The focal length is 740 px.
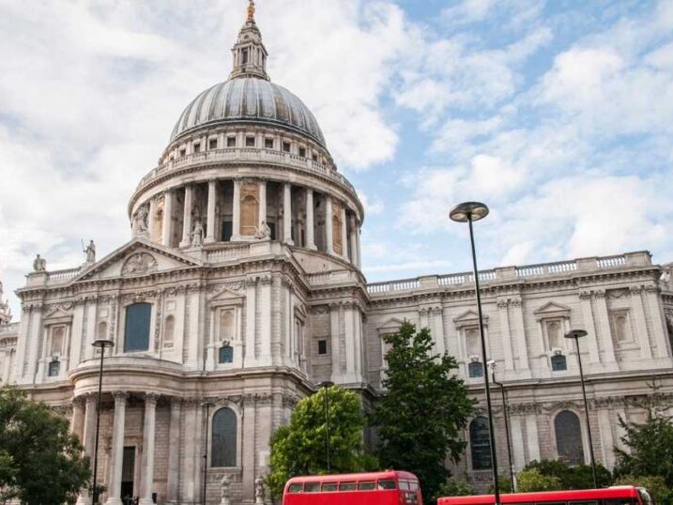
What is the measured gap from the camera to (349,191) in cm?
7238

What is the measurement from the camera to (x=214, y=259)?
50838 mm

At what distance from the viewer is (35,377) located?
166ft

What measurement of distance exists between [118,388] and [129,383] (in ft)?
2.17

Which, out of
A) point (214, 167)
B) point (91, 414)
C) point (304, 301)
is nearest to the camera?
point (91, 414)

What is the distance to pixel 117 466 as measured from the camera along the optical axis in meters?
41.8

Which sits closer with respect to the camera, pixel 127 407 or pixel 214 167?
pixel 127 407

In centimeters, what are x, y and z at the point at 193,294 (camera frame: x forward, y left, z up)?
(4937, 962, -281)

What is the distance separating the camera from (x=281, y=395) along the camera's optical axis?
45591 millimetres

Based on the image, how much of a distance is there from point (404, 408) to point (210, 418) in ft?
39.4

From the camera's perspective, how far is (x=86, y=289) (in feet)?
169

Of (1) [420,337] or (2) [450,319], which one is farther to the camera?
(2) [450,319]

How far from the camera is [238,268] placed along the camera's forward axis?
49.3 metres

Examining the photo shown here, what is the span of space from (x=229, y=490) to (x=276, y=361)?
322 inches

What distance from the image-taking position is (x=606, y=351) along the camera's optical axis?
52966mm

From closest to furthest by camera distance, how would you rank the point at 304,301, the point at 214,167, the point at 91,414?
the point at 91,414, the point at 304,301, the point at 214,167

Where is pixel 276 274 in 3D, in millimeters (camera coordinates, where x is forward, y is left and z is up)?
(48589, 3967, -1449)

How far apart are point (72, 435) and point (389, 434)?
60.3 ft

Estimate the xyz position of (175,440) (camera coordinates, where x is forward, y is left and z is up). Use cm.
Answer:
(4514, 997, -1163)

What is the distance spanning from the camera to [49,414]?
38.0 metres

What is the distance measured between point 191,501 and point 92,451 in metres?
6.76

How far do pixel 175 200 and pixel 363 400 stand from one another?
87.0ft
